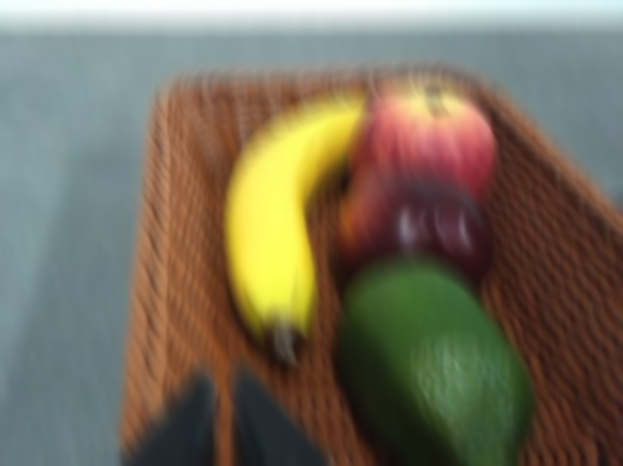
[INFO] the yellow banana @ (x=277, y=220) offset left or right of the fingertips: Right by 0.8 inches.
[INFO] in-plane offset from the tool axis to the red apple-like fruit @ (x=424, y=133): Right by 3.6 inches / up by 0.1 inches.
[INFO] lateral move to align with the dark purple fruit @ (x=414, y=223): Right by 2.9 inches.
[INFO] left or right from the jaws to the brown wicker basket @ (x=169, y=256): Left.
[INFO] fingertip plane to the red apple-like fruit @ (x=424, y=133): 8.0 inches.
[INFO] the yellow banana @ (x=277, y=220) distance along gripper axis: 6.6 inches.
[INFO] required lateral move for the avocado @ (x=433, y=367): Right.
